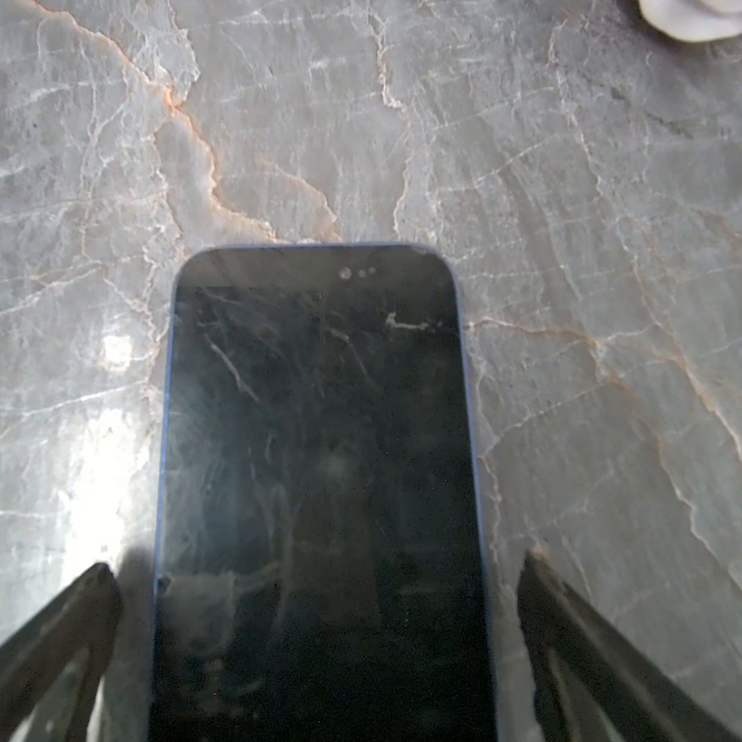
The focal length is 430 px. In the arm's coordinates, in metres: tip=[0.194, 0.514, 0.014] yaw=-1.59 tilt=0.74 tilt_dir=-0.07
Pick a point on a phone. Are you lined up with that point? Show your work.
Phone: at (322, 602)
Where the gripper would land if lowered straight down: (310, 589)
Error right in the picture ≈ 0.002 m
Error up in the picture ≈ -0.003 m
Picture right, in the arm's axes = (cos(yaw), sin(yaw)) = (cos(-1.59), sin(-1.59)) = (-0.019, -1.000)
Picture up, in the arm's axes = (-sin(yaw), cos(yaw)) = (1.000, -0.019)
Move = error right × picture right + error up × picture up = 0.002 × (-0.019, -1.000) + (-0.003) × (1.000, -0.019) = (-0.003, -0.002) m
New position = tip + move = (0.194, 0.514) + (-0.003, -0.002) = (0.191, 0.512) m
Distance to move = √((-0.003)² + (-0.002)²) = 0.004 m
Lined up (within 0.02 m)? 0.004 < 0.02, so yes
